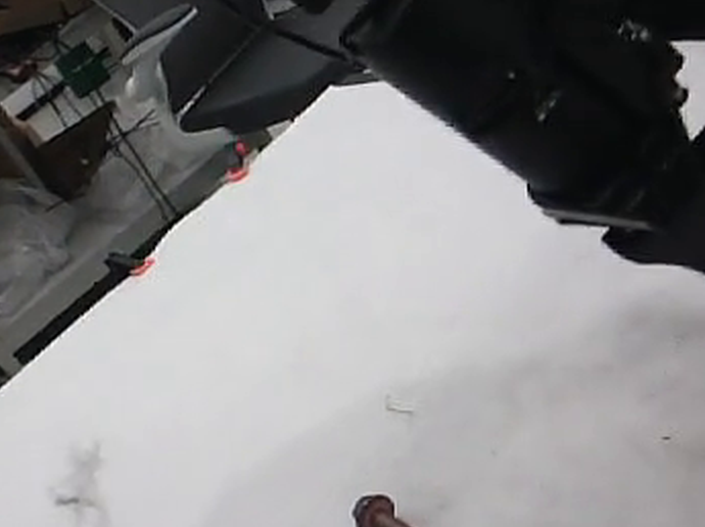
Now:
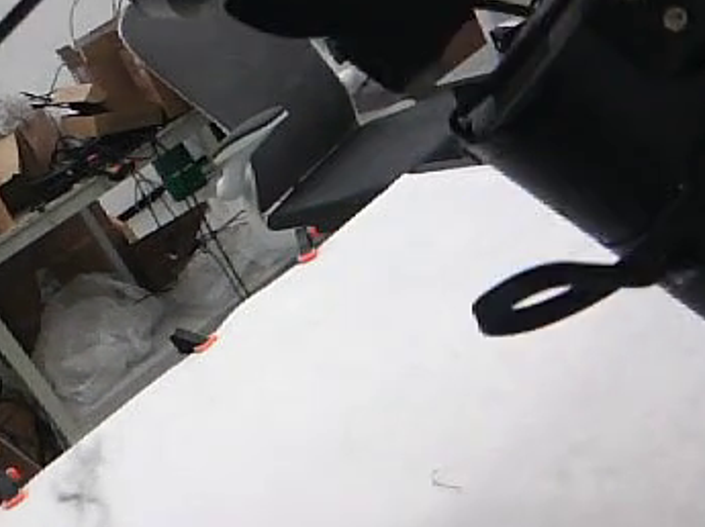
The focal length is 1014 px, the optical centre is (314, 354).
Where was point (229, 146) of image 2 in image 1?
[137, 45]
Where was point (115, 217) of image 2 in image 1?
[15, 117]
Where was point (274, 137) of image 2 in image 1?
[184, 36]
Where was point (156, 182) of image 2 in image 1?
[56, 78]
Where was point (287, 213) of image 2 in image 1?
[200, 114]
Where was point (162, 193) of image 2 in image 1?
[63, 88]
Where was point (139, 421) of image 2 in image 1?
[82, 349]
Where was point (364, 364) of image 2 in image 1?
[308, 288]
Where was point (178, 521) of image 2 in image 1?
[135, 451]
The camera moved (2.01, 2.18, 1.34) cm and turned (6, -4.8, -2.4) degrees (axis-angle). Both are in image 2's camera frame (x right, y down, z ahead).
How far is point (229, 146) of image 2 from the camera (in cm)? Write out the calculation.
Match in image 1: (137, 45)
Lens distortion: small
Without the rotation = (137, 45) rotated by (-6, 4.8, 2.4) degrees = (237, 155)
Shift in y = 155 - 146 = 9 px, too small to triangulate
Depth by eye ≈ 267.1 cm
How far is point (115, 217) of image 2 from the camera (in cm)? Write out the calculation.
Match in image 1: (15, 117)
Lens distortion: small
Without the rotation = (15, 117) rotated by (-6, 4.8, 2.4) degrees = (118, 220)
Shift in x = 118 - 115 = 3 px, too small to triangulate
Depth by eye ≈ 351.0 cm
